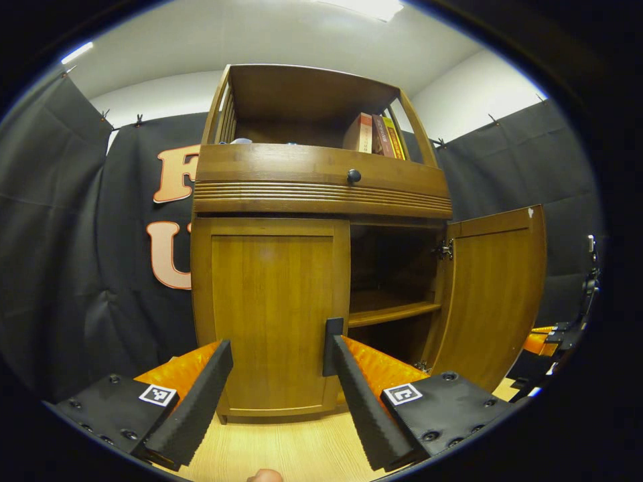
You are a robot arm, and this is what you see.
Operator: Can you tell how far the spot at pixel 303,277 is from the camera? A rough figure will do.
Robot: about 36 cm
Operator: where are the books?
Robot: on the open shelf above the drawer
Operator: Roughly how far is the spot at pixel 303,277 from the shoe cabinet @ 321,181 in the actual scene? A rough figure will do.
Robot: about 20 cm
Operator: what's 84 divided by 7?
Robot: it's 12
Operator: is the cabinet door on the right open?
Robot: yes, it's open
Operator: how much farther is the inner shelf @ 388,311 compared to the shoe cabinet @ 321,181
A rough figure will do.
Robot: about 7 cm
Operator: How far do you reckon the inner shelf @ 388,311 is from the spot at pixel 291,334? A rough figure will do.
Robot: about 23 cm
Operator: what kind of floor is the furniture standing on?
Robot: It's standing on a light, wood-look floor.
